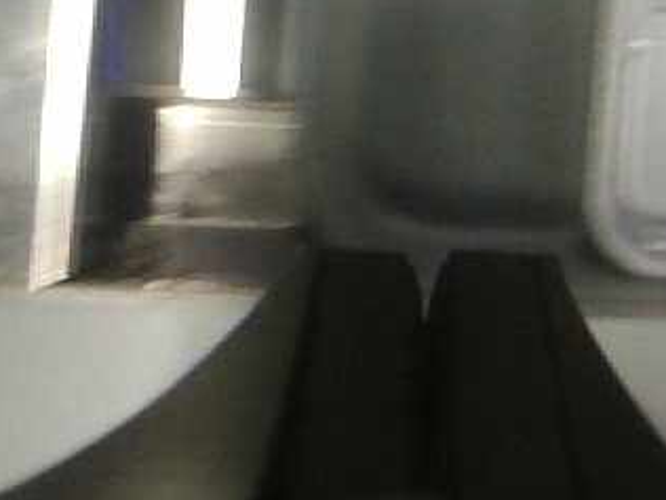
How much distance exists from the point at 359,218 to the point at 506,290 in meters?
0.116

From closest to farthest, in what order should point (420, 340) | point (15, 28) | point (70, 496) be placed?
1. point (70, 496)
2. point (420, 340)
3. point (15, 28)

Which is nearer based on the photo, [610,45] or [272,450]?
[272,450]

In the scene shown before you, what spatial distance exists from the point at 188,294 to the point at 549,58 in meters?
0.089

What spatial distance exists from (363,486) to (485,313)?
0.091 feet

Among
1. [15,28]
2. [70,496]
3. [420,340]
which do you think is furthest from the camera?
[15,28]

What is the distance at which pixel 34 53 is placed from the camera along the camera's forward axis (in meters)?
0.194

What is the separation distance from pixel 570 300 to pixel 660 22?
0.419 ft

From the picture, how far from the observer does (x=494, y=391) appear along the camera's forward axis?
0.293 ft

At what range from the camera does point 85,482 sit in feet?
0.248

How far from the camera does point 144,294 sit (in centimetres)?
20.4

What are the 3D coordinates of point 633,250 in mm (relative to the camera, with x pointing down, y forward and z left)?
(0, 215, -62)

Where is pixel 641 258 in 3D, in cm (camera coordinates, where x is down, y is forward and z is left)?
(0.2, 21.4, -6.4)

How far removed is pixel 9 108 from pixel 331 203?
0.066 m

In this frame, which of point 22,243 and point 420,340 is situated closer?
point 420,340

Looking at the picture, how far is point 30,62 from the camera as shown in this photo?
19.4cm

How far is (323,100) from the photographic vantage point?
0.720 feet

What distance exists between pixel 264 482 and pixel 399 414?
1.6 centimetres

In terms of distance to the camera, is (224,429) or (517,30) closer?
(224,429)

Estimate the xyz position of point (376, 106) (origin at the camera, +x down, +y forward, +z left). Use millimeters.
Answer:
(-30, 220, -9)

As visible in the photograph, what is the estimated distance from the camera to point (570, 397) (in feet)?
0.293

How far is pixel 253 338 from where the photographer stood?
0.098m

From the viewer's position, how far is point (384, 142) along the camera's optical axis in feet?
0.726
